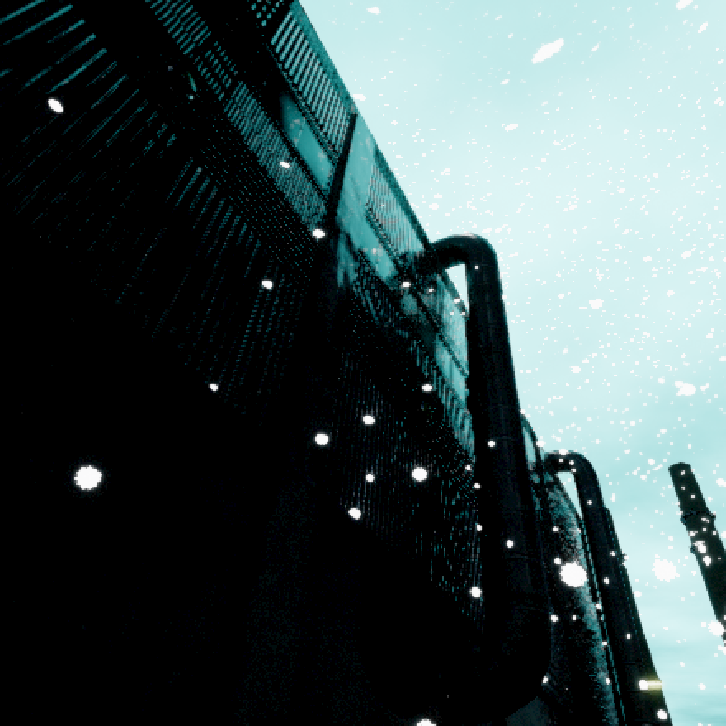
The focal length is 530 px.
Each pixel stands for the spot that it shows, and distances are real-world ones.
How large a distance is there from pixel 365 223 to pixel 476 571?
838cm

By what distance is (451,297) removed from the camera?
17.4 m

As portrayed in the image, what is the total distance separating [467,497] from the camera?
521 inches

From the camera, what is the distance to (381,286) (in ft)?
38.9

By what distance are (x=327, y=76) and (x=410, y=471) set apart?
30.9ft

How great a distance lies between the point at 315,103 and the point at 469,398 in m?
9.30

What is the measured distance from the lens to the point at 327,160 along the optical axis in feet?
37.0

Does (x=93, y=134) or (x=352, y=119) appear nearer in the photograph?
(x=93, y=134)

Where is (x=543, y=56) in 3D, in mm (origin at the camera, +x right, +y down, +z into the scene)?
(628, -1067, 1778)

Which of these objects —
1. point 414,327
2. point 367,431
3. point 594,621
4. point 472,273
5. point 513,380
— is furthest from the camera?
point 594,621

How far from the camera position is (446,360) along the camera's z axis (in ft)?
50.2

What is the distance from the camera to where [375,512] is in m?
8.77

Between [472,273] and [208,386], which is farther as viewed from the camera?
[472,273]

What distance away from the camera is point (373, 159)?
13.9 metres

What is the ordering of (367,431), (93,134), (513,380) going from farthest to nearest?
1. (513,380)
2. (367,431)
3. (93,134)

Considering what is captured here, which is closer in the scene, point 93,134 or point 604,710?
point 93,134

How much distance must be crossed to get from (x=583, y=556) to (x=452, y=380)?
16.6m

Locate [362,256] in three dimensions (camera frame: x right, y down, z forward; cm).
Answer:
(-1, -233, 1125)

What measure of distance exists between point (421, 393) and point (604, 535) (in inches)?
576

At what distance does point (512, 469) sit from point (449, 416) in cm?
310

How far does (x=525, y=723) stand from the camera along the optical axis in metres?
12.5

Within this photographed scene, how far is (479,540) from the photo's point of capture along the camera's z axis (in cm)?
1314

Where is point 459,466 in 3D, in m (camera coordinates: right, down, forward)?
(2.39, 2.50, 13.33)
